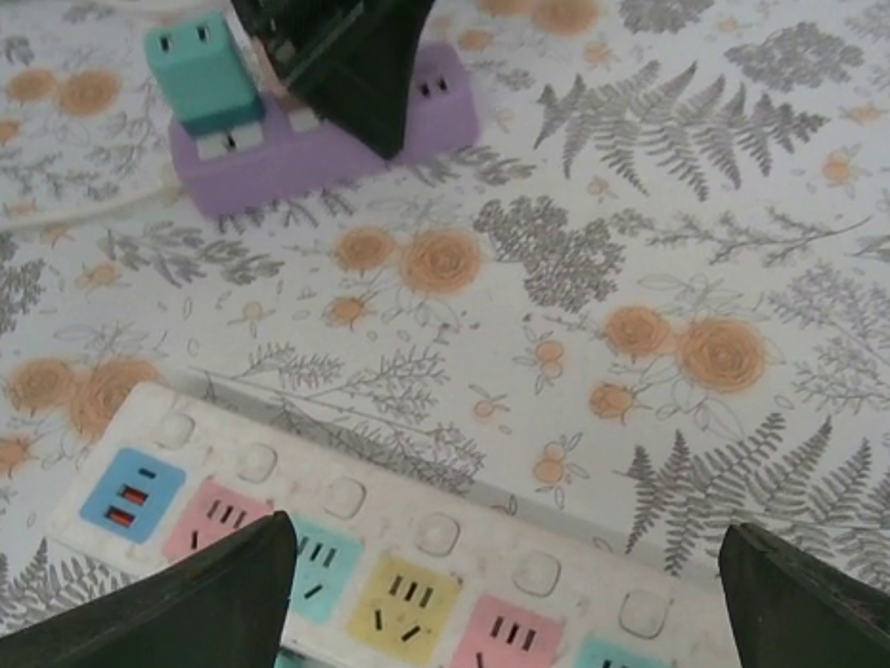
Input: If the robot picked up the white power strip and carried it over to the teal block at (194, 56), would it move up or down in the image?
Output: up
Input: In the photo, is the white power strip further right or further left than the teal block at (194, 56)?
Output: right
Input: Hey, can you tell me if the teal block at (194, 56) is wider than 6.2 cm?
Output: nope
